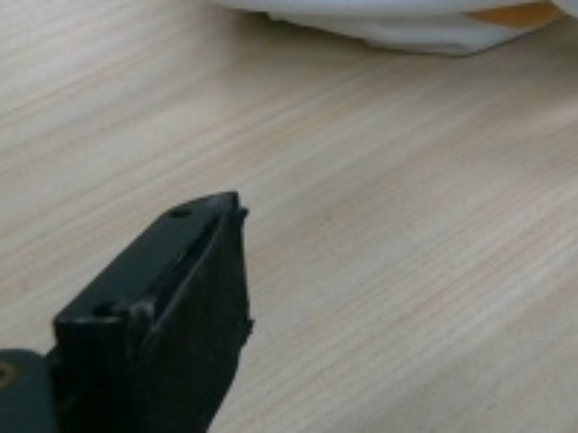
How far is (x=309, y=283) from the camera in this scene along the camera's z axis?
0.159 metres

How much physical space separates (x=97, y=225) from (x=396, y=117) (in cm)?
8.7

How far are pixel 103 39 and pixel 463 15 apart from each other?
0.392 ft

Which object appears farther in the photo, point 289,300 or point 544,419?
point 289,300

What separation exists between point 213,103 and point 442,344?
0.102 meters

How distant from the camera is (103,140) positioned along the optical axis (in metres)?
0.195

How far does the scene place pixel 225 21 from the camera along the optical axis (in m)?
0.220

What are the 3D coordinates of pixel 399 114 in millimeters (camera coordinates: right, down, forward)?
(33, -30, 186)

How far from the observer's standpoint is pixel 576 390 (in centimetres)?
13.3

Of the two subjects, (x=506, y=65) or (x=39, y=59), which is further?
(x=39, y=59)

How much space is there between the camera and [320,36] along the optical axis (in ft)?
0.687

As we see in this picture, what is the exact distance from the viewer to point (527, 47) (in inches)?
7.66

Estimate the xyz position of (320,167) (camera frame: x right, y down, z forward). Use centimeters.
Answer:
(1.0, -1.4, 17.9)

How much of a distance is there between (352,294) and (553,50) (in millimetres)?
108

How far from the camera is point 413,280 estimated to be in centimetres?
15.4

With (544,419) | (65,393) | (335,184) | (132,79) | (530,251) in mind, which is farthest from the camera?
(132,79)

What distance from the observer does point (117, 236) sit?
17.5cm

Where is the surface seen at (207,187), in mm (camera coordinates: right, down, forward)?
(-21, -8, 180)

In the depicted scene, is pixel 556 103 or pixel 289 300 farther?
pixel 556 103

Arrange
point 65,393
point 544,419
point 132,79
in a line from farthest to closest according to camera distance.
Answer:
point 132,79, point 544,419, point 65,393

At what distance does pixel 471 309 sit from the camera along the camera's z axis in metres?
0.148

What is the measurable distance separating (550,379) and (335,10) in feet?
0.366
